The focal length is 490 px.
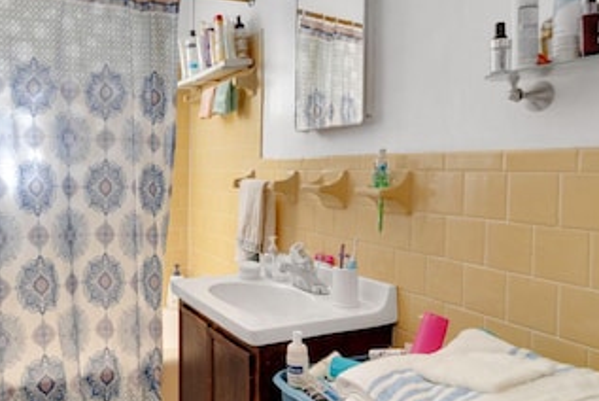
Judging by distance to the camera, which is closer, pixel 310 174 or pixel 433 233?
pixel 433 233

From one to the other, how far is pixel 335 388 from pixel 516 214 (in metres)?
0.61

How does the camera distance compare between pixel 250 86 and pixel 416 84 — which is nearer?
pixel 416 84

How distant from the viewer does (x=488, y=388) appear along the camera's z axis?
930 millimetres

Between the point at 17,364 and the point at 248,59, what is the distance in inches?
64.7

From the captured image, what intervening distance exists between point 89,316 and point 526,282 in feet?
5.13

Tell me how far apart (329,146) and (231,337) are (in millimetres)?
805

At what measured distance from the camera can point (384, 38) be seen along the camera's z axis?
65.7 inches

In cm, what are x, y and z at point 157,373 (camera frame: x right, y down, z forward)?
(-63, 74, 209)

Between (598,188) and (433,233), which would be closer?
(598,188)

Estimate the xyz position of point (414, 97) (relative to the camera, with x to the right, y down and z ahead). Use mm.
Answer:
(332, -319, 1576)

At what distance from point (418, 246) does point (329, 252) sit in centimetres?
42

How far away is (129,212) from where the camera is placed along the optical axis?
1.98 m

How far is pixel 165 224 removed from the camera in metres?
2.05

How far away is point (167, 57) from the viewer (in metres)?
2.01

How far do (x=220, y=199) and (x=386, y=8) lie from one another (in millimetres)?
1383

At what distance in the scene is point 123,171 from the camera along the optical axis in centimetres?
195

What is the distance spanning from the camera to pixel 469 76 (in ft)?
4.65

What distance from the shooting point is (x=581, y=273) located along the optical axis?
3.98ft

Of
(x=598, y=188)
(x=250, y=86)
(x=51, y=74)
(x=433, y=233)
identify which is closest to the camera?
(x=598, y=188)

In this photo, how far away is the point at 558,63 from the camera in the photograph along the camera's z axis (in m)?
1.12

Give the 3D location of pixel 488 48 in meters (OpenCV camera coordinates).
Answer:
(0.47, -0.40, 1.36)

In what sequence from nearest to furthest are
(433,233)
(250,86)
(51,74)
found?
(433,233) < (51,74) < (250,86)
